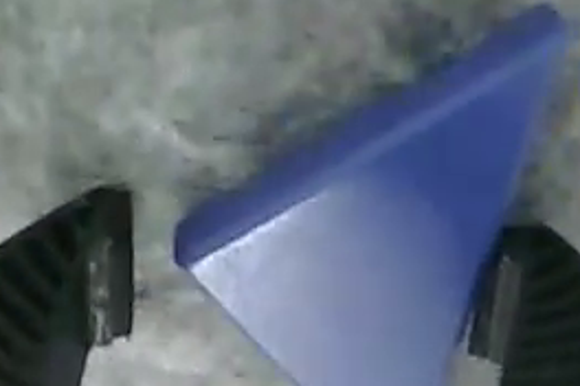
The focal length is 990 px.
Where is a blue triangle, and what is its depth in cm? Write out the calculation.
Pixel: (346, 257)
Opposite edges: (280, 365), (544, 111)
Apparent span = sqrt((544 - 280)^2 + (365 - 111)^2) = 366 px
Real span ≈ 4.2 cm
Depth = focal length * real span / apparent span = 990 * 4.2 / 366 = 11.4 cm
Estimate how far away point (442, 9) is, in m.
0.104
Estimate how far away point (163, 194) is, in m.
0.115
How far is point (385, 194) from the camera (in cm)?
10.6
